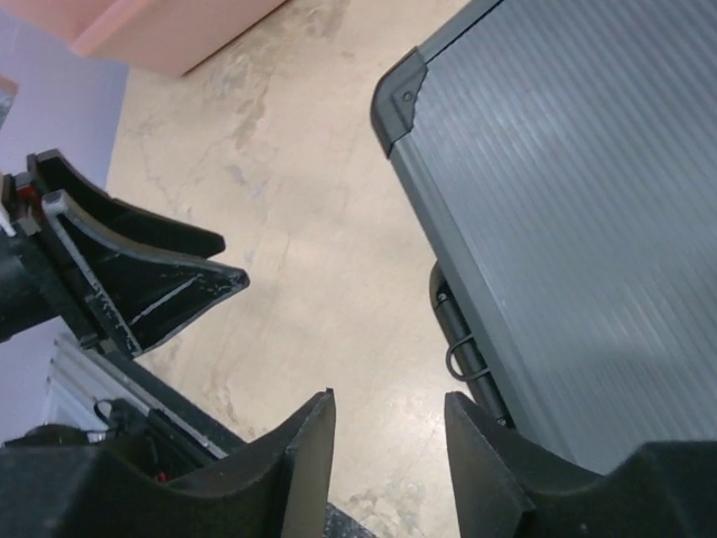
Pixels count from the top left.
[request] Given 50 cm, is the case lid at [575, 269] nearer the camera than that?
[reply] Yes
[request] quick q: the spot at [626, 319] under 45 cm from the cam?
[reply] Yes
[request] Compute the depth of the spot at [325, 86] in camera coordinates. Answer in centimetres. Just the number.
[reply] 46.6
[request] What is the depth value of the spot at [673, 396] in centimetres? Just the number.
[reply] 19.1
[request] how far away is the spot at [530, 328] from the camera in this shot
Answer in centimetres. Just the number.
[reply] 23.1
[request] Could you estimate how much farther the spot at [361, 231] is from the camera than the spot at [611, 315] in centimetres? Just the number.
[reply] 21.8
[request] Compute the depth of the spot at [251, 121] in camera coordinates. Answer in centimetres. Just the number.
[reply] 53.0
